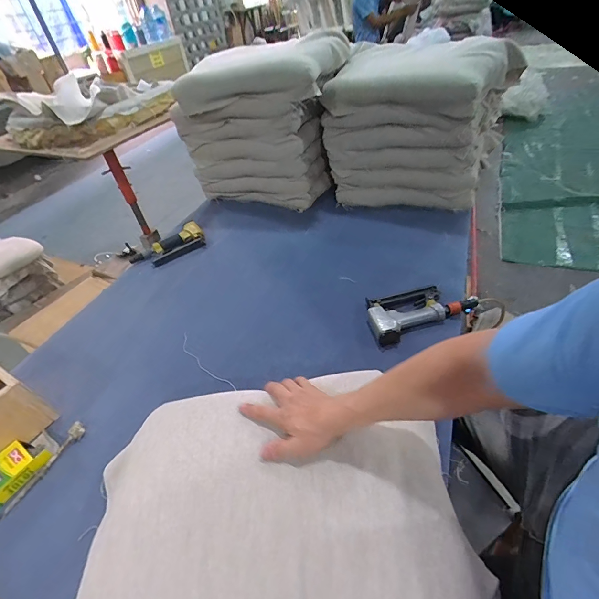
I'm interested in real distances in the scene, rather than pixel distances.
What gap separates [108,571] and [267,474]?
241 mm

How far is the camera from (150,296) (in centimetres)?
98.3

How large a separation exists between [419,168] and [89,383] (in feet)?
3.57

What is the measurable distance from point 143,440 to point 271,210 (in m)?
0.92

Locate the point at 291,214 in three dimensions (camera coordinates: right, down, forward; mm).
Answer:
(-29, -315, 1264)

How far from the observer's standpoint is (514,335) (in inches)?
13.33

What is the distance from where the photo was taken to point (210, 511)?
1.633ft

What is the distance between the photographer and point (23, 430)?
2.223ft

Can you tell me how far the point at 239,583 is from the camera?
1.443ft

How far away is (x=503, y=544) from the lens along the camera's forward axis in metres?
0.84

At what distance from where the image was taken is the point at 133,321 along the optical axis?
3.002ft

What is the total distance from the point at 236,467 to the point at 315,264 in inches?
24.46

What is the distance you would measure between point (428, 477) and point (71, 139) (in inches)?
62.42

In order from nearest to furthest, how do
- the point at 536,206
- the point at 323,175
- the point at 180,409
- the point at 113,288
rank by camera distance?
the point at 180,409 → the point at 113,288 → the point at 323,175 → the point at 536,206

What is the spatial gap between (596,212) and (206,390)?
255.1 centimetres

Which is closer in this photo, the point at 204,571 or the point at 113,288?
the point at 204,571

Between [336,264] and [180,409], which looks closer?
[180,409]

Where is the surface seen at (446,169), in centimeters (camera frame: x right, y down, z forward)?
(44.6, -39.3, 103.2)

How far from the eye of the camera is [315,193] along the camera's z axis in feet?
4.00

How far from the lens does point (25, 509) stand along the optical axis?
592 mm

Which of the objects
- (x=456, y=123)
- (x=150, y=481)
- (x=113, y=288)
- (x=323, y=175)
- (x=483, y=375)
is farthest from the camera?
(x=323, y=175)

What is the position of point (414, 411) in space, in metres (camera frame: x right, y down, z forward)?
(0.154, 0.150, 0.457)

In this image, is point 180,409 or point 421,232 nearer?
point 180,409
